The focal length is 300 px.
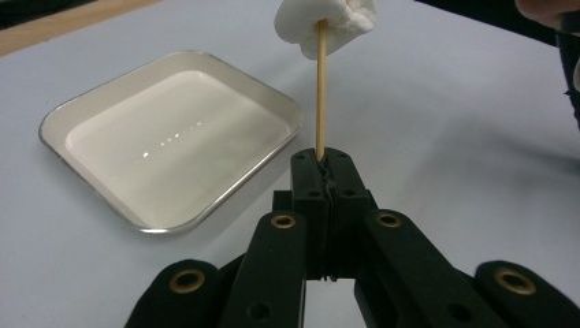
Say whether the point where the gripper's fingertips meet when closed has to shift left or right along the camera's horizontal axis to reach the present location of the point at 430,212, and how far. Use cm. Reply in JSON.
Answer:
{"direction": "right", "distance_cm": 8.9}

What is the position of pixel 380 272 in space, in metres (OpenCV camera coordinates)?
(0.019, 0.023, 0.062)

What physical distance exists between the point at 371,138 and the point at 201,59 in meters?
0.17

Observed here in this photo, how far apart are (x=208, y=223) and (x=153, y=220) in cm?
3.4

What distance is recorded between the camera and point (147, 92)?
263mm

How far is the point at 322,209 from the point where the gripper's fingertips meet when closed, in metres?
0.04

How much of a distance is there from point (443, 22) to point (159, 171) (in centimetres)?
40.9

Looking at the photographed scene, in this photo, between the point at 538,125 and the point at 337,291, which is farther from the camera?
the point at 538,125

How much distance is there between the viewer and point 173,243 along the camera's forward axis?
18.1 cm

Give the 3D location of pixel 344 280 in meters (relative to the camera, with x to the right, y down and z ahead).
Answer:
(0.032, 0.068, 0.174)

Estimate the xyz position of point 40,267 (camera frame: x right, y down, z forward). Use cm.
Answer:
(-14.1, 5.8, 16.7)

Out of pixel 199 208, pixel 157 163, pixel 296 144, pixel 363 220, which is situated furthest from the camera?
pixel 296 144

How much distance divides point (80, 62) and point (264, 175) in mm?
228

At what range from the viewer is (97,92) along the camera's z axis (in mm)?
236

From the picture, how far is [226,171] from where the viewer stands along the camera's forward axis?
21.6 centimetres

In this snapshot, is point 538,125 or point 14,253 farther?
point 538,125

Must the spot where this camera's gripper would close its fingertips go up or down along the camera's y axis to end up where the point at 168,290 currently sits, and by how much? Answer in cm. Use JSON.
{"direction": "down", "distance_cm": 1.6}

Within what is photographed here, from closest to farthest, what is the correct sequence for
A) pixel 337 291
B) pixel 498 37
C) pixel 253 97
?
pixel 337 291, pixel 253 97, pixel 498 37

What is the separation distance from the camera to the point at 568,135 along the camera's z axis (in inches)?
10.79

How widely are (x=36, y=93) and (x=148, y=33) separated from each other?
128 millimetres

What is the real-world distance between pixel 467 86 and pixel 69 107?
1.203ft

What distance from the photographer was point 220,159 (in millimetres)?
223

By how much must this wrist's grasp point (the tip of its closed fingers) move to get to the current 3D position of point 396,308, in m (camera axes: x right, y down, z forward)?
(0.010, 0.019, -0.058)

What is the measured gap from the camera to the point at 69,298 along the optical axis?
15.7 centimetres

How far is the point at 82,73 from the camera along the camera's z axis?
0.28 meters

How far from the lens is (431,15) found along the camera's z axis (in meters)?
0.41

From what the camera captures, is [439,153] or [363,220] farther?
[439,153]
